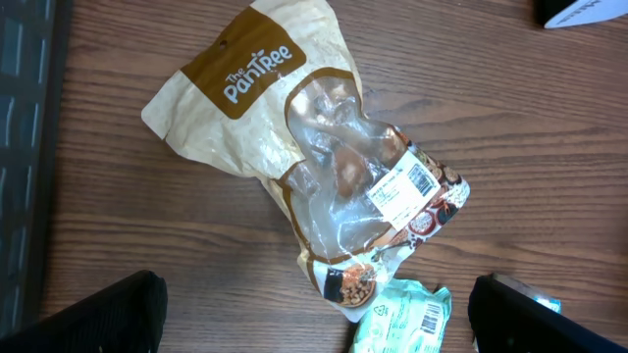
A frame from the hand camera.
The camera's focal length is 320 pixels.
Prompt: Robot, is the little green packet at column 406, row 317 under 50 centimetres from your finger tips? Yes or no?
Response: yes

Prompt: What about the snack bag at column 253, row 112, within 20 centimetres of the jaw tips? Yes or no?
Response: yes

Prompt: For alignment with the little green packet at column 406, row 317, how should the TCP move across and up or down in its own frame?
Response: 7.5 centimetres to the right, then 14.4 centimetres down.

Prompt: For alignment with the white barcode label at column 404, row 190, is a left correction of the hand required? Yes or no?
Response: no

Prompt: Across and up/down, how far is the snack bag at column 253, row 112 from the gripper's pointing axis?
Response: 3.8 centimetres to the left, then 2.1 centimetres up.

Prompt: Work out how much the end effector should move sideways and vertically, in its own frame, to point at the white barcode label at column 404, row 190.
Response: 6.6 centimetres to the right, then 3.9 centimetres down.

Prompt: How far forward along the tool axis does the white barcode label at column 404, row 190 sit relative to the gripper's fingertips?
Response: Approx. 13.4 centimetres.

